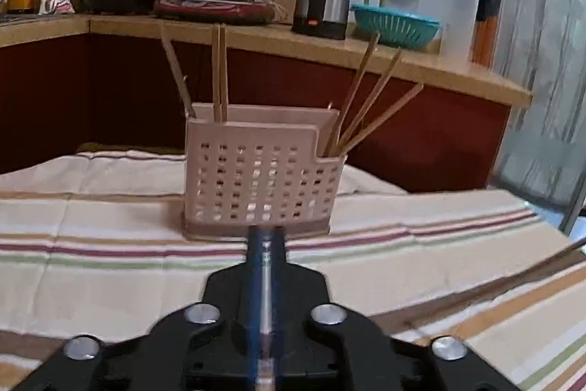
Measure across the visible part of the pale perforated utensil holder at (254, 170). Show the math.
Actual span ≈ 17.7 cm
Edge pixels: (186, 170), (340, 175)
Span in pixels = √((340 - 186)² + (175 - 170)²) = 154 px
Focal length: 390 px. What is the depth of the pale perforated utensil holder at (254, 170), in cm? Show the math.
Depth = focal length · actual span / span in pixels = 390 · 17.7 / 154 = 44.8 cm
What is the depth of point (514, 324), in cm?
32.6
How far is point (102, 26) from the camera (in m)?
0.940
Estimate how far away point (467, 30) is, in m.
1.008
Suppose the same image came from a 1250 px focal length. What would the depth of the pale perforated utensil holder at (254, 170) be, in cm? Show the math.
Depth = focal length · actual span / span in pixels = 1250 · 17.7 / 154 = 143.7 cm
